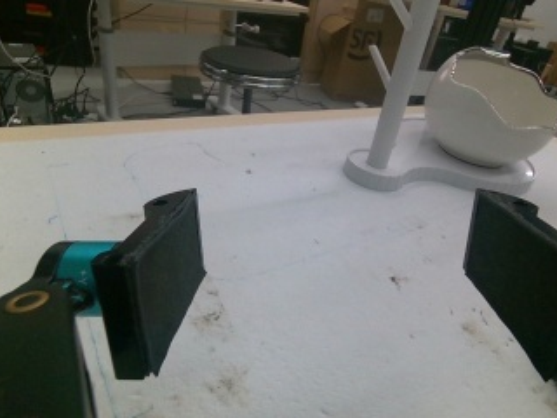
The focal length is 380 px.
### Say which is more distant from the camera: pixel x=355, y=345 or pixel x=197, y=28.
Pixel x=197, y=28

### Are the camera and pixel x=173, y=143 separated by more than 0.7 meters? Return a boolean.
False

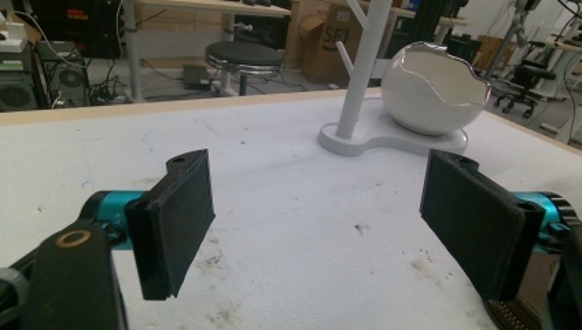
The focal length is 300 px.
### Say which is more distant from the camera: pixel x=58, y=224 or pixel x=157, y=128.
Pixel x=157, y=128

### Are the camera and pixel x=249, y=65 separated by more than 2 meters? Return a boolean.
False

